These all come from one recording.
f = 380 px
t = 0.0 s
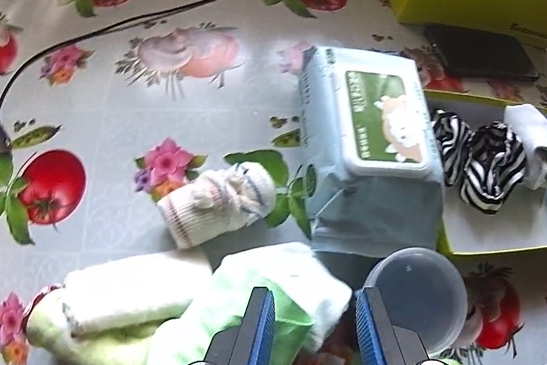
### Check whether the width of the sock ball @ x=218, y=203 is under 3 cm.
No

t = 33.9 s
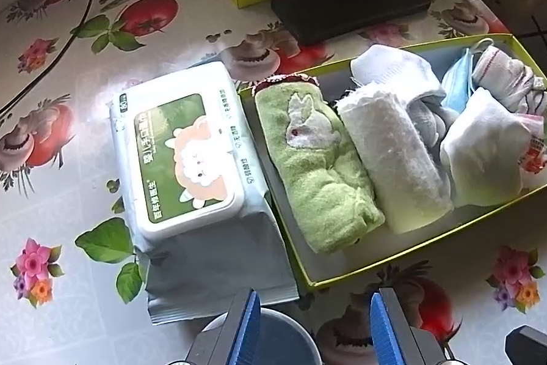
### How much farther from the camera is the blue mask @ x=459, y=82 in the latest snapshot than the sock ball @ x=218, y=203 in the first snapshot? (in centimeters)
5.5 cm

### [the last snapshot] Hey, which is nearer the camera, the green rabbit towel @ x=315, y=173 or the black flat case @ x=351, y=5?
The green rabbit towel

